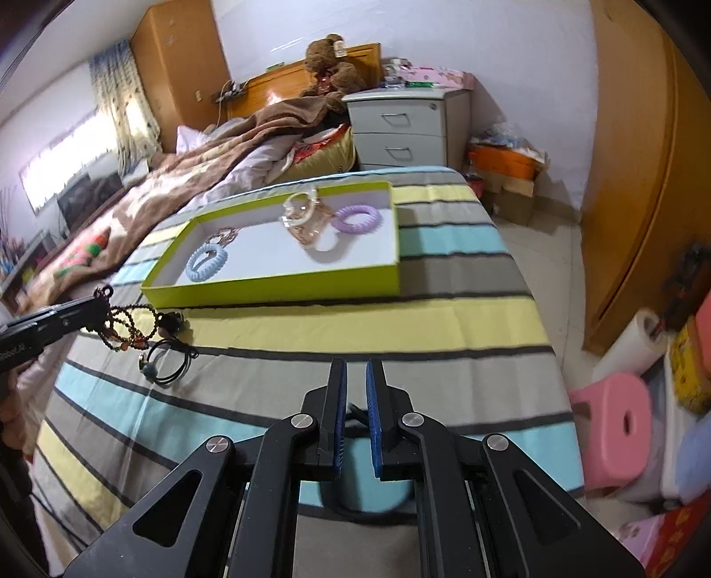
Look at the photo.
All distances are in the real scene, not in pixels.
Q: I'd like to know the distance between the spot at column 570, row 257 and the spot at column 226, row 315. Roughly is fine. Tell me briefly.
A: About 122cm apart.
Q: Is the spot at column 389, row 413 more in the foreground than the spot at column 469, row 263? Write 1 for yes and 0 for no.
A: 1
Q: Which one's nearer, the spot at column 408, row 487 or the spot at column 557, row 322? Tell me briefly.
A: The spot at column 408, row 487 is closer.
